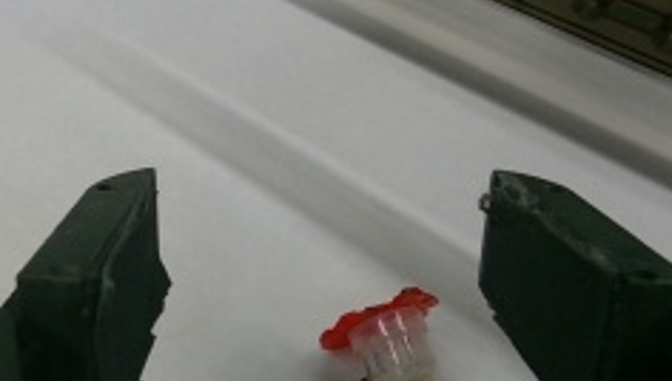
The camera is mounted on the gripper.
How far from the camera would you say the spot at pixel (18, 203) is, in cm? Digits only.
15.7
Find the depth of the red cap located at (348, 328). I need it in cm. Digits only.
12.8
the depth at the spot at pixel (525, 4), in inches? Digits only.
8.6
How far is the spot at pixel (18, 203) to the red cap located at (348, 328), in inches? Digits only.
3.7
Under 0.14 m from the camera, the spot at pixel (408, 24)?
No.
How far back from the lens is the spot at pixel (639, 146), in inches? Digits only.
7.4
